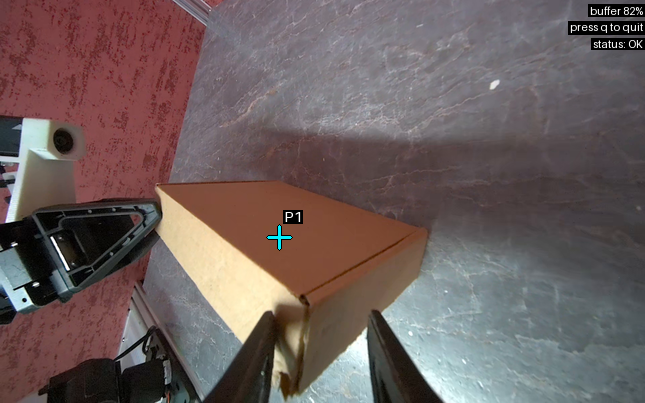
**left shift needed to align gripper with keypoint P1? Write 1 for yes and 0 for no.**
1

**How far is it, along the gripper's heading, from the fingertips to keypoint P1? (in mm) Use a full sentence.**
In the gripper's forward direction, the gap from the tips to keypoint P1 measures 47 millimetres.

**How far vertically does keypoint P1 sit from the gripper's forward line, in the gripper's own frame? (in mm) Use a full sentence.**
The TCP, moving up or down in the tool frame to center on keypoint P1, needs to go 8 millimetres up.

